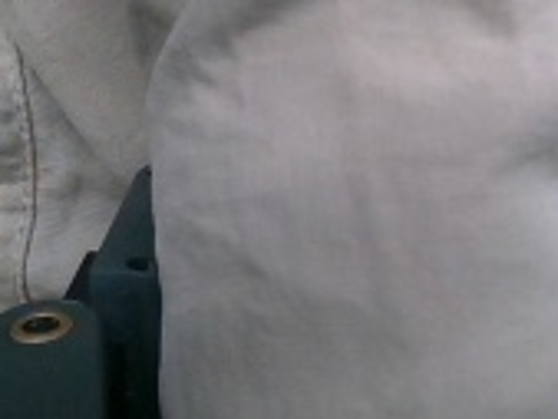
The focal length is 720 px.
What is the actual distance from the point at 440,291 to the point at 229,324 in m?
0.021

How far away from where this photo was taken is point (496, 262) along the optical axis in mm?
67

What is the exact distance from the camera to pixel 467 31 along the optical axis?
66mm

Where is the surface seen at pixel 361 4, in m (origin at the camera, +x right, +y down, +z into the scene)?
(0.008, -0.019, 0.066)

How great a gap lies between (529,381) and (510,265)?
0.038 feet

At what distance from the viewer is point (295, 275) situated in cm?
6.9

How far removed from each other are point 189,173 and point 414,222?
0.92 inches

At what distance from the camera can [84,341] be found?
74 millimetres

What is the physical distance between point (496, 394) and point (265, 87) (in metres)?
0.037

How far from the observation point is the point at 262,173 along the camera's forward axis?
6.9cm

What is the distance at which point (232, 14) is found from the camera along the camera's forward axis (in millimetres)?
70

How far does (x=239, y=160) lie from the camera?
70 millimetres

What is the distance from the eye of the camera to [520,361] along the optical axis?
68 millimetres

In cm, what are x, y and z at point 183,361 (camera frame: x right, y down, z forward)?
(-1.0, 1.6, 7.6)

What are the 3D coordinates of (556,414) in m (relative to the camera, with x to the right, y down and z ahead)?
(0.028, 0.020, 0.071)

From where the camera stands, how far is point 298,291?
6.9 centimetres
